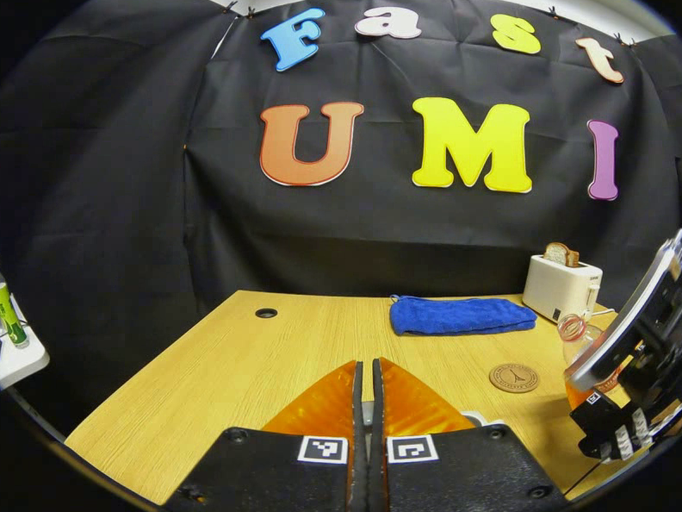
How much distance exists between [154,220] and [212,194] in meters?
0.206

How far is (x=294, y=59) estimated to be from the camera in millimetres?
687

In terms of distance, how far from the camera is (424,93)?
0.620m

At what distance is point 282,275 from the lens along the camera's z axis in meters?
0.782

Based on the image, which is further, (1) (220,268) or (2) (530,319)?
(1) (220,268)

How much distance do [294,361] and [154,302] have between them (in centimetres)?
53.6

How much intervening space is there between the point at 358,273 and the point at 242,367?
1.414 feet

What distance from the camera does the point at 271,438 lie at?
7.1 cm

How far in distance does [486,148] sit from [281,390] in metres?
0.770

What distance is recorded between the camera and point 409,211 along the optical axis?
683 mm

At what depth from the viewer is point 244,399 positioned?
0.324 metres

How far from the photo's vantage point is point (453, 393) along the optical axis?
0.335 metres

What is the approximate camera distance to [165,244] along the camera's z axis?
2.329 ft

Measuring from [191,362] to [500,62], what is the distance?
117.2 centimetres

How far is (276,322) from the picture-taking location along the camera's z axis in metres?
0.584

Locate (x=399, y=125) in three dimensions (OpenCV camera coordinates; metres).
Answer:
(0.151, -0.405, 0.662)

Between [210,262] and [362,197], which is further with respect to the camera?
[210,262]

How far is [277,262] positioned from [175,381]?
0.492 metres

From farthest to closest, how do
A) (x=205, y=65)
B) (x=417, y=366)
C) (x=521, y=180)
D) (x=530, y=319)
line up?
(x=205, y=65) > (x=521, y=180) > (x=530, y=319) > (x=417, y=366)

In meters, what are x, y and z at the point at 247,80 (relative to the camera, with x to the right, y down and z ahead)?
(-0.333, -0.656, 0.708)

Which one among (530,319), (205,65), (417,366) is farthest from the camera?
(205,65)

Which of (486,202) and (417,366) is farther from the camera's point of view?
(486,202)

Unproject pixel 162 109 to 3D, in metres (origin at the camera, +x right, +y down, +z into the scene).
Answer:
(-0.569, -0.499, 0.597)
